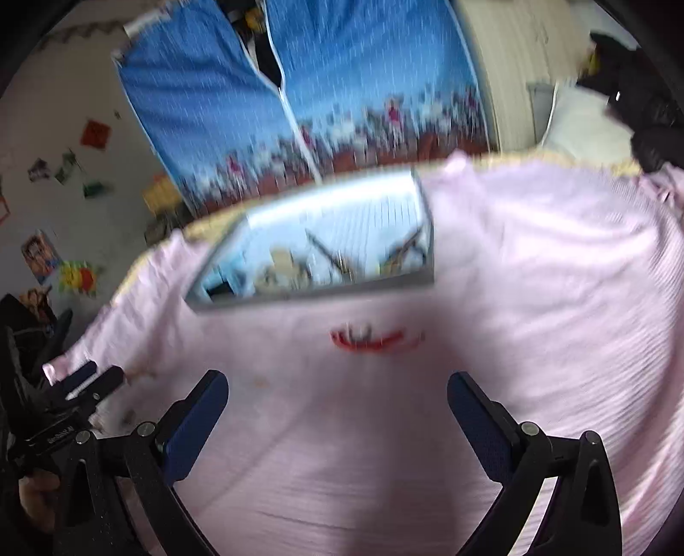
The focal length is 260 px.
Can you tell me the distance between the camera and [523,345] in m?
0.16

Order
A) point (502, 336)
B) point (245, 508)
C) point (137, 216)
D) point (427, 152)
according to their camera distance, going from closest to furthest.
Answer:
1. point (245, 508)
2. point (502, 336)
3. point (427, 152)
4. point (137, 216)

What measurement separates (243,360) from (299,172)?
1.00m

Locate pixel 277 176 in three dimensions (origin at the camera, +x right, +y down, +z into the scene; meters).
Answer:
(-0.268, -0.542, 1.064)

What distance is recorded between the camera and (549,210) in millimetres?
216

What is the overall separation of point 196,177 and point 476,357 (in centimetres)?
139.2

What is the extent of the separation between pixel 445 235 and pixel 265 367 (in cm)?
24.7

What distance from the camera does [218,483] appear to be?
144 millimetres

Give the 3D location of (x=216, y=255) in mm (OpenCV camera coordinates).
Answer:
(-218, -78, 434)

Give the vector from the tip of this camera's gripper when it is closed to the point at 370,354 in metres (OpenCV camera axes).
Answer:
(0.025, 0.009, 0.080)

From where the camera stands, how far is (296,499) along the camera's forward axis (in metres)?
0.13

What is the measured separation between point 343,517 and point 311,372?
0.404ft

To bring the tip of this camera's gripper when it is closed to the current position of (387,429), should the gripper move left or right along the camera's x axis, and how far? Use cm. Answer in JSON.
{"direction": "right", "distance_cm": 3.1}

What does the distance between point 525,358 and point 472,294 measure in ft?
0.26

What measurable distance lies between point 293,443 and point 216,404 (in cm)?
9.5

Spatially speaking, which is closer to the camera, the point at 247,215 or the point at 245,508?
the point at 245,508

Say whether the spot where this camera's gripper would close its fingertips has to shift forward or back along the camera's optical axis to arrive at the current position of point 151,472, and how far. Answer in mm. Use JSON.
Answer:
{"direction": "back", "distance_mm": 87}

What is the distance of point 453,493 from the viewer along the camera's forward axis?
10.8 centimetres

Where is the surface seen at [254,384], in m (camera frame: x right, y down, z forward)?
(-0.076, 0.079, 0.223)

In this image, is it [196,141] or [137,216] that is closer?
[196,141]

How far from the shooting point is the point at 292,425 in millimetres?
177

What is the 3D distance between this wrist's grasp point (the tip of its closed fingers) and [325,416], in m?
0.07

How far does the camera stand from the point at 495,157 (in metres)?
0.50

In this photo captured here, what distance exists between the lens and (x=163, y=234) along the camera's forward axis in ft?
4.01

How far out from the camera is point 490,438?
6.5 centimetres

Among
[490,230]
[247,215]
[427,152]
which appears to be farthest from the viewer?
[427,152]

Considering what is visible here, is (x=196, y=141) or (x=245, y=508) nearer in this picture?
(x=245, y=508)
